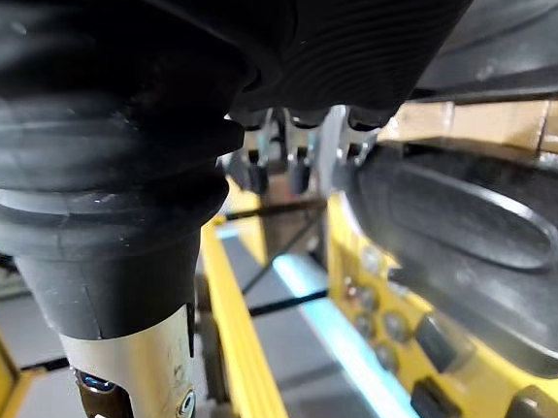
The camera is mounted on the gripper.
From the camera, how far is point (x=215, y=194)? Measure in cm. Its depth is about 7.1 cm.
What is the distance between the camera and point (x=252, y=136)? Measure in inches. Point (x=252, y=136) sits about 5.9 in away.
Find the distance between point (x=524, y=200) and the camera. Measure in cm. That's 20.4 cm.
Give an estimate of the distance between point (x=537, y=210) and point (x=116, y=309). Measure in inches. 9.6 in
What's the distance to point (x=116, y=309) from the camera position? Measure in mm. Roughly 67 mm.
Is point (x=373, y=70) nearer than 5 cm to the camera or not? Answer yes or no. no
